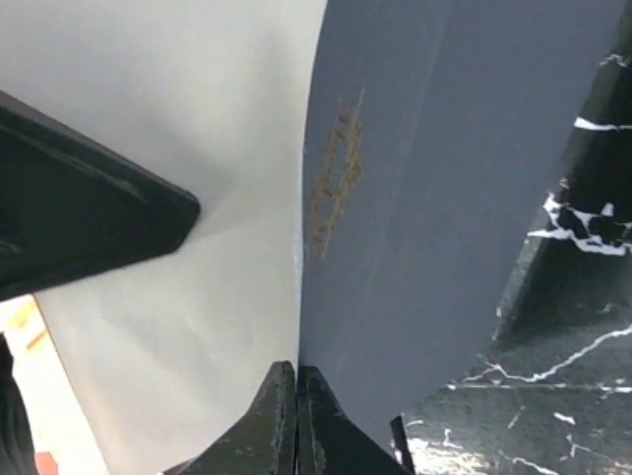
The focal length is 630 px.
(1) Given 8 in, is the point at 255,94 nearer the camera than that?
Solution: Yes
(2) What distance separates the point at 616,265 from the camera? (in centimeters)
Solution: 22.7 cm
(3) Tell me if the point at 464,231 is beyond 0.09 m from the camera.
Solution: Yes
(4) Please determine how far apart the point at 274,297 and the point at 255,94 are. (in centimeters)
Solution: 5.0 cm
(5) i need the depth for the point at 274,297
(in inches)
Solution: 6.1 in
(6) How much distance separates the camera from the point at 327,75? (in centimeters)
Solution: 12.0 cm
